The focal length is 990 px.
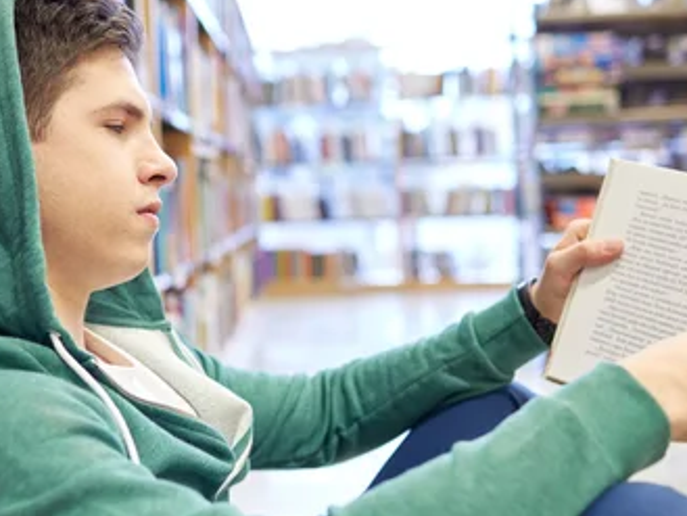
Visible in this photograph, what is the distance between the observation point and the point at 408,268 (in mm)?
7069

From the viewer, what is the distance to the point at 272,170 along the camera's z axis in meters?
7.21

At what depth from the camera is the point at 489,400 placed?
1.13m

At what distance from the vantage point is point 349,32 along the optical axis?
7.21m

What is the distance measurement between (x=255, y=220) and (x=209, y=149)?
10.3ft

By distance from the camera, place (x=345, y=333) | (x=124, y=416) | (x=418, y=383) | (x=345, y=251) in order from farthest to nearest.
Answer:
(x=345, y=251) → (x=345, y=333) → (x=418, y=383) → (x=124, y=416)

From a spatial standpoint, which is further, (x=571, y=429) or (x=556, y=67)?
(x=556, y=67)

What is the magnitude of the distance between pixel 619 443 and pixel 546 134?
4847 millimetres

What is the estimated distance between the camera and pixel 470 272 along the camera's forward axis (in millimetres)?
7123

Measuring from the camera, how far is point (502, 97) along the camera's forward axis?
23.1ft

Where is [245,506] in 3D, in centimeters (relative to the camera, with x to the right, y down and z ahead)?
(-22, 55, 219)

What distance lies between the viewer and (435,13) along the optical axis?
7.15m

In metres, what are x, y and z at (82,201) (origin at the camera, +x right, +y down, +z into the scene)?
(-0.24, -0.05, 0.88)

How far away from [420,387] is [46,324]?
497 mm

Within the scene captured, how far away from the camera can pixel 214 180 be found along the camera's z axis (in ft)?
12.6

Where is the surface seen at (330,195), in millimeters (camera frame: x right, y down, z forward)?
(-93, -453, 7134)

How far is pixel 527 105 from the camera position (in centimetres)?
598

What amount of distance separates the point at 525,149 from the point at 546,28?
4.13 feet

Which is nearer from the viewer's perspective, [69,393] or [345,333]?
[69,393]

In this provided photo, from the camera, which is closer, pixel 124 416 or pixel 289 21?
pixel 124 416

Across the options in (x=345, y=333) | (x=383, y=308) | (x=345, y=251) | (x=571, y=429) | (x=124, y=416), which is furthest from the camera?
(x=345, y=251)

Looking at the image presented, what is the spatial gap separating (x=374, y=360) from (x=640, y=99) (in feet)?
14.8

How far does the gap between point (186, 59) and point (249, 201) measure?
3.19 meters
